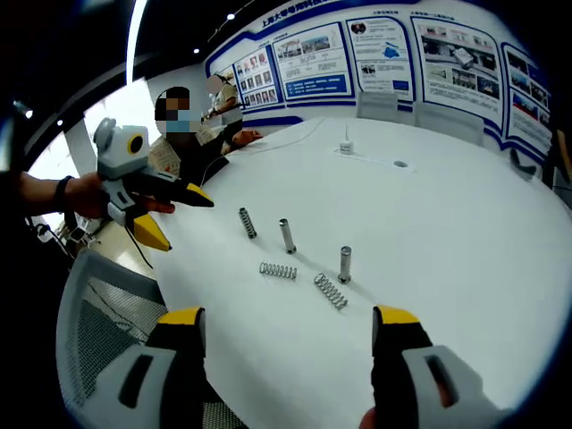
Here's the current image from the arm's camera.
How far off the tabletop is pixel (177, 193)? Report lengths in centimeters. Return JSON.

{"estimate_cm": 12.9}

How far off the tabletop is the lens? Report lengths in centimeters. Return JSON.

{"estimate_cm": 21.2}

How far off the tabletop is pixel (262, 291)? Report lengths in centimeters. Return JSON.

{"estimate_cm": 0.0}

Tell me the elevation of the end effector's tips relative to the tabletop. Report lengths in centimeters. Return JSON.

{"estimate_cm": 8.6}

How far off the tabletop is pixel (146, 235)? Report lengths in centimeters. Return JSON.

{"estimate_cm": 13.8}

